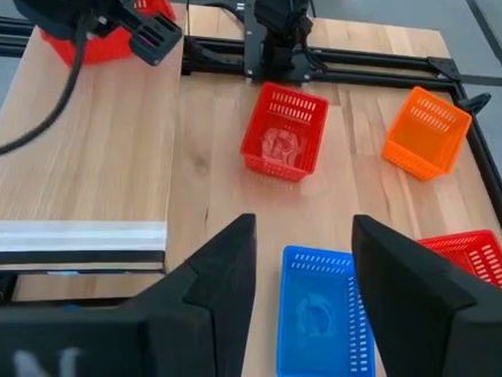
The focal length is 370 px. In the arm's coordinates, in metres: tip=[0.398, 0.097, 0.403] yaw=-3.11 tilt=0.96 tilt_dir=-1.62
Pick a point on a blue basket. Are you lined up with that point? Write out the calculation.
Blue basket: at (318, 307)
Going straight down, the gripper lands at: (233, 370)
Offset right in the picture ≈ 0.112 m
Offset up in the picture ≈ 0.079 m
Picture right, in the arm's axes = (cos(yaw), sin(yaw)) = (cos(-3.11), sin(-3.11)) = (-1.000, -0.032)
Picture up, in the arm's axes = (-sin(yaw), cos(yaw)) = (0.032, -1.000)
Move = offset right × picture right + offset up × picture up = 0.112 × (-1.000, -0.032) + 0.079 × (0.032, -1.000) = (-0.109, -0.083) m
New position = tip + move = (0.398, 0.097) + (-0.109, -0.083) = (0.289, 0.014) m
Length of the move = √((-0.109)² + (-0.083)²) = 0.137 m
Lined up (within 0.02 m)? 0.137 ≥ 0.02, so no
